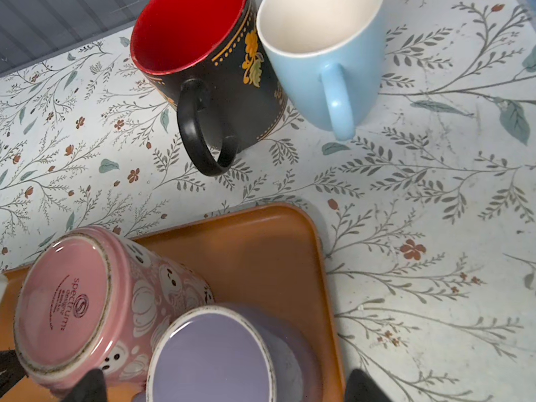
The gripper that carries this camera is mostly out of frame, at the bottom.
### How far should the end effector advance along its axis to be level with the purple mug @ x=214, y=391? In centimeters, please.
About 5.1 centimeters.

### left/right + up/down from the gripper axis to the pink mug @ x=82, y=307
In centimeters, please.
7.8 centimeters left / 5.3 centimeters down.

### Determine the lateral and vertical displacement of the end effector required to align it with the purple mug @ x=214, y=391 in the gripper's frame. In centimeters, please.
0.4 centimeters left / 7.5 centimeters down.

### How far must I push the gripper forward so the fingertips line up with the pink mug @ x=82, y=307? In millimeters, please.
About 84 millimeters.

